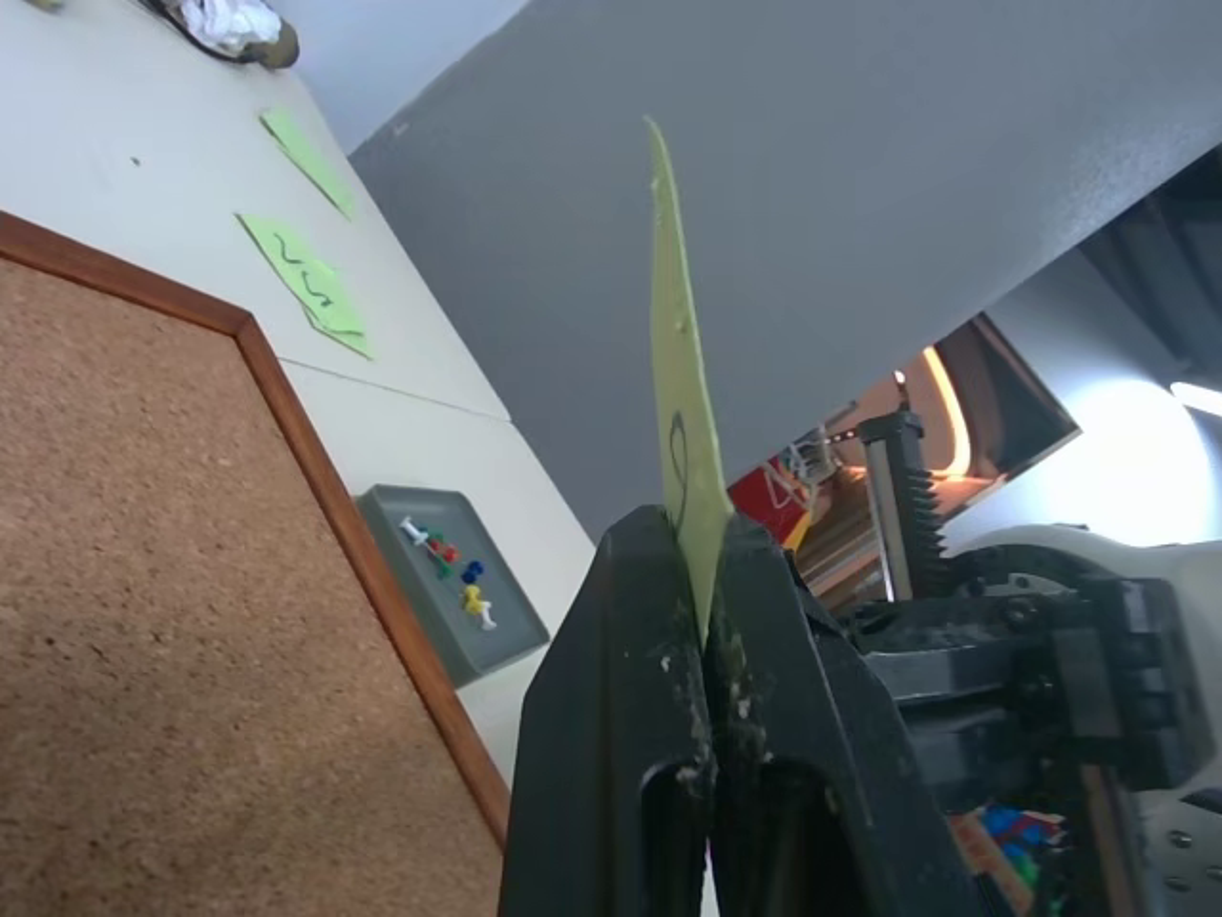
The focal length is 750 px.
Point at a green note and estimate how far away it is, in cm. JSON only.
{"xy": [277, 123], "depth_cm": 54.2}
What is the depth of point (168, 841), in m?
0.140
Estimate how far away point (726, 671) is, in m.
0.064
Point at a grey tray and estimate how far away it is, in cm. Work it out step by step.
Position in the image: (468, 650)
Endpoints: (406, 488), (504, 663)
Span in pixels = sqrt((504 - 406)^2 + (663 - 488)^2) = 201 px
True span ≈ 9.0 cm
Distance = focal length * true span / span in pixels = 750 * 9.0 / 201 = 33.6 cm
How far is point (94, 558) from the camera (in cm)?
16.5
